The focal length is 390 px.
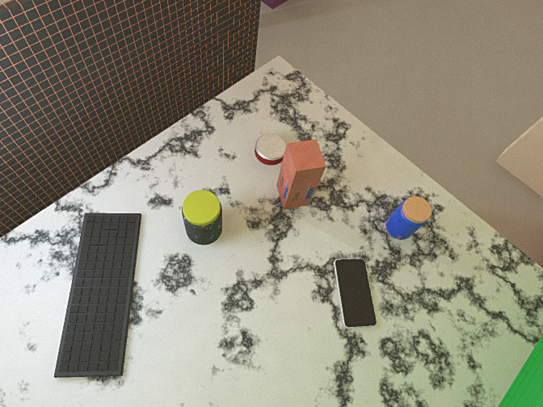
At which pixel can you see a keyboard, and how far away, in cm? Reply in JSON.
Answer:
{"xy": [100, 297], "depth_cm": 83.3}

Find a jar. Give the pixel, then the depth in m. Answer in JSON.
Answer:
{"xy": [408, 217], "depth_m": 0.897}

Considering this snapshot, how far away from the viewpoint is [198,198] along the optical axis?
33.03 inches

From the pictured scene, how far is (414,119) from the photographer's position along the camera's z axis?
7.257ft

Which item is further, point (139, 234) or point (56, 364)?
point (139, 234)

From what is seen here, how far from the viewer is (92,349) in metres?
0.787

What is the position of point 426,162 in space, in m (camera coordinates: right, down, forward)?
(0.824, -0.217, 2.088)

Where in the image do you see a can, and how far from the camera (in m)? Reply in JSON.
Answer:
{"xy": [270, 148], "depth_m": 1.028}

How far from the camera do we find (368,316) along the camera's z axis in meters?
0.888

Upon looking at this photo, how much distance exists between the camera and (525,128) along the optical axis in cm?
227.1

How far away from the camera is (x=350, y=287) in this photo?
0.912 meters

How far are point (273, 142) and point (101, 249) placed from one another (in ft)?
1.642

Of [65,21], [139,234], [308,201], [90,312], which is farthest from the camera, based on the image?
[308,201]

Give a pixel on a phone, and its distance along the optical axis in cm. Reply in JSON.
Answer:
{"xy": [355, 293], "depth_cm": 90.8}

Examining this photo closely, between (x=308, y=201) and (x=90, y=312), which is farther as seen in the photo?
(x=308, y=201)

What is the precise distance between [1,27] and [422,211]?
911 millimetres

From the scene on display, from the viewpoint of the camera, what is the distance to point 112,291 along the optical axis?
2.762ft

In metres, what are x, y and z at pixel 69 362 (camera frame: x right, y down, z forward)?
(-0.405, 0.318, 0.775)

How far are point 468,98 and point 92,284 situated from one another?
2.297 metres

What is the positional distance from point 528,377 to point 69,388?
94.7 cm

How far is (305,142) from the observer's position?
2.816 feet
